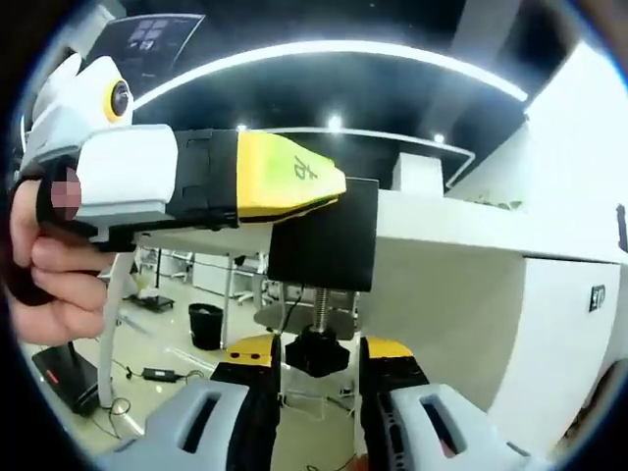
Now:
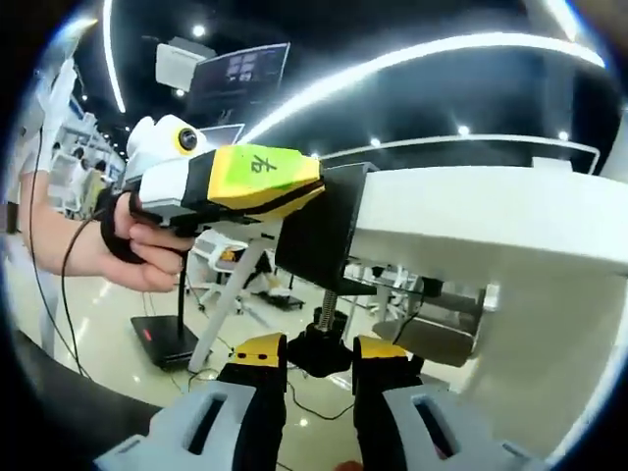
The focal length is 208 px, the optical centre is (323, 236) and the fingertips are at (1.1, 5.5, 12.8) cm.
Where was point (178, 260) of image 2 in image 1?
[101, 288]
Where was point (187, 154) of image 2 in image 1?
[116, 122]
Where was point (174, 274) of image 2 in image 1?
[98, 309]
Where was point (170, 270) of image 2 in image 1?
[93, 305]
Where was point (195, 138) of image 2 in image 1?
[127, 98]
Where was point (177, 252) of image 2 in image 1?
[96, 275]
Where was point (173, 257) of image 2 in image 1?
[94, 284]
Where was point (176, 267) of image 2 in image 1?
[100, 299]
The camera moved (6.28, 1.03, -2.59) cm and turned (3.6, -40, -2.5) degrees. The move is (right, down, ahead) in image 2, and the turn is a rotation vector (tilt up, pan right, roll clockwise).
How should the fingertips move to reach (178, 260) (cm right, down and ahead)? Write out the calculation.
In image 1: (101, 288)
Lens distortion: too large to triangulate
Depth by eye ≈ 14.0 cm
Right of the camera ≈ -12.0 cm
Down from the camera ≈ 2.0 cm
From the fingertips = (right, down, depth) - fingertips = (-12.0, 2.0, 14.0) - (1.1, 5.5, 12.8) = (-13.1, -3.5, 1.2) cm
Would closing now pinch that exact spot? no
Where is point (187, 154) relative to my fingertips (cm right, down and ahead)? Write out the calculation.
In image 1: (116, 122)
Lens distortion: too large to triangulate
Depth by eye ≈ 13.5 cm
Right of the camera ≈ -11.2 cm
Down from the camera ≈ -6.8 cm
From the fingertips = (right, down, depth) - fingertips = (-11.2, -6.8, 13.5) - (1.1, 5.5, 12.8) = (-12.3, -12.3, 0.7) cm
Would closing now pinch that exact spot? no
